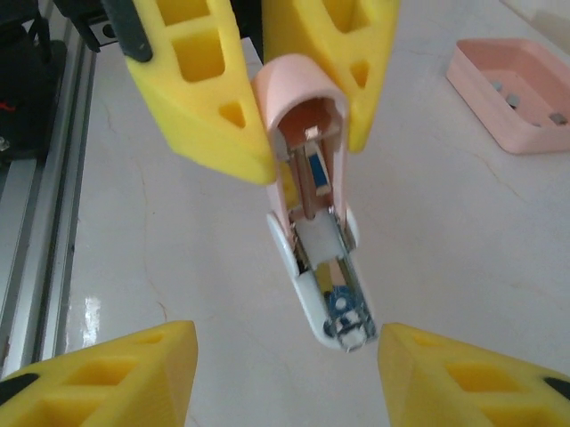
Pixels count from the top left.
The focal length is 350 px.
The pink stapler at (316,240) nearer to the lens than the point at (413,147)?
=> yes
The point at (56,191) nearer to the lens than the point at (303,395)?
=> no
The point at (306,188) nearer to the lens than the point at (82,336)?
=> yes
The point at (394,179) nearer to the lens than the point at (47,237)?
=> no
